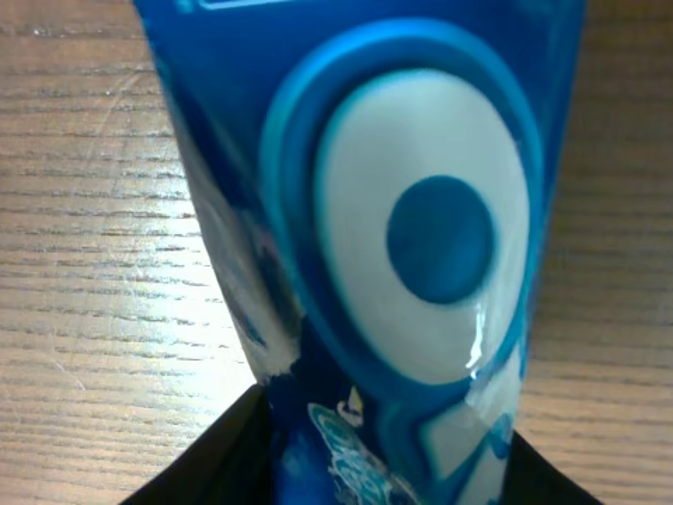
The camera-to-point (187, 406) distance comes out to 11.0 centimetres.
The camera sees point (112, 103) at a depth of 7.9 centimetres.
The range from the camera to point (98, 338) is 10.3 centimetres.
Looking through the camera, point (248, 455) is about 7.3 centimetres away.
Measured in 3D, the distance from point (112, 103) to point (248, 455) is 6.3 centimetres.
